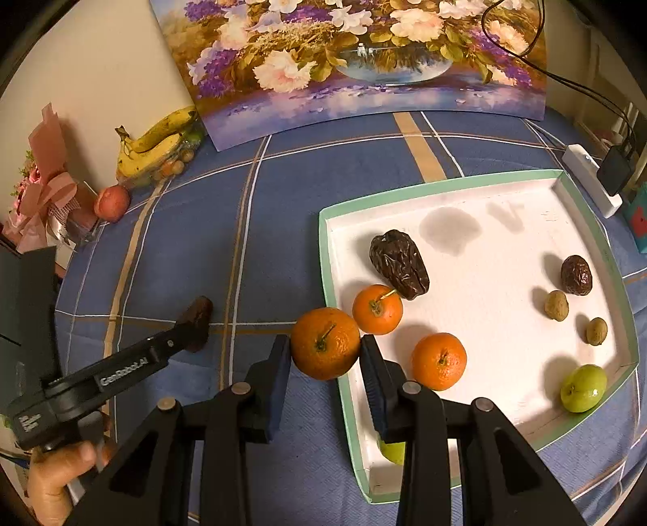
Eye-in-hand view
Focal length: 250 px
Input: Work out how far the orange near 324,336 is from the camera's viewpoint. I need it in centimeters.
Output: Looks like 11.3 centimeters.
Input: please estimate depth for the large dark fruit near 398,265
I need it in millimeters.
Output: 173 millimeters from the camera.
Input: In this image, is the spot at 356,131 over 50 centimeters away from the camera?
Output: No
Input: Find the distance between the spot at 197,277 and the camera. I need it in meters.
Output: About 0.252 meters.
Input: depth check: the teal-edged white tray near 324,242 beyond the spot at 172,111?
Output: No
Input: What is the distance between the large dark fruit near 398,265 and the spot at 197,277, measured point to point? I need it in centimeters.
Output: I'd say 21.0 centimeters.
